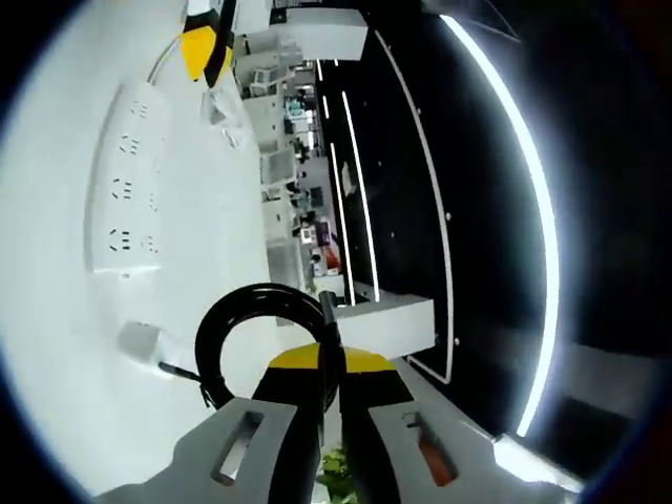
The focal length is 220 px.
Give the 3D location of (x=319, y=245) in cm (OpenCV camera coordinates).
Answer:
(-35.1, -15.5, 541.6)

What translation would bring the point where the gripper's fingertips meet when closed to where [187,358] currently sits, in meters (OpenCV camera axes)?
(-0.228, 0.103, 0.121)

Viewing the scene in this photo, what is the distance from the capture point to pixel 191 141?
31.2 cm

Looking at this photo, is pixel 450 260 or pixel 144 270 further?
pixel 450 260

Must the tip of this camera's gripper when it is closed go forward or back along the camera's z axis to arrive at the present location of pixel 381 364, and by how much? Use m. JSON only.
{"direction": "back", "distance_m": 0.036}

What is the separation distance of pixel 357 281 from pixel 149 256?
17.626ft

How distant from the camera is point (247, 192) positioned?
753 mm

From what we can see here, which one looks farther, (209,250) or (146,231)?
(209,250)

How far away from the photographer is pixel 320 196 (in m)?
5.356

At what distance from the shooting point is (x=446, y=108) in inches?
83.93

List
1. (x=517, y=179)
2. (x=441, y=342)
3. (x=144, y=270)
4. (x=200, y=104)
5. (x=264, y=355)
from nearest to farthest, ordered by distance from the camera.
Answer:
(x=144, y=270) → (x=200, y=104) → (x=264, y=355) → (x=517, y=179) → (x=441, y=342)

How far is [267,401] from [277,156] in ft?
8.503

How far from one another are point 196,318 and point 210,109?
430 millimetres

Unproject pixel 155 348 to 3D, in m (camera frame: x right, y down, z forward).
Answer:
(-0.211, 0.114, 0.182)

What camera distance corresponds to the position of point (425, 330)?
10.153 feet

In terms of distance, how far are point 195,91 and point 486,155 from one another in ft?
8.166

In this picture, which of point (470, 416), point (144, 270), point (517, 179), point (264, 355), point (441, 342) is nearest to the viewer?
point (144, 270)

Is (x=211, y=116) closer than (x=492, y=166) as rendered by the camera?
Yes

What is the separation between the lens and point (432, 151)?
264.0 centimetres

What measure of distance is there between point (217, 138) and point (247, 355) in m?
0.550

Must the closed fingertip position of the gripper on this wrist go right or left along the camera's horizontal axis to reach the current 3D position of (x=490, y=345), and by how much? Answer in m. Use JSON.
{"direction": "right", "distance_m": 1.677}

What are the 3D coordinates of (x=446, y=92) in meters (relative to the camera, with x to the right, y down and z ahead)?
(1.434, -2.022, 2.030)

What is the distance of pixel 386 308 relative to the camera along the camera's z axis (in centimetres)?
310.9

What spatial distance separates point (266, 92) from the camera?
2460 mm

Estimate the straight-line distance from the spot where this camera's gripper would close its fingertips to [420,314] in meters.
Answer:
3.356

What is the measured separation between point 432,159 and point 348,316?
247.8cm

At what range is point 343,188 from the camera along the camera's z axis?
539.7 cm
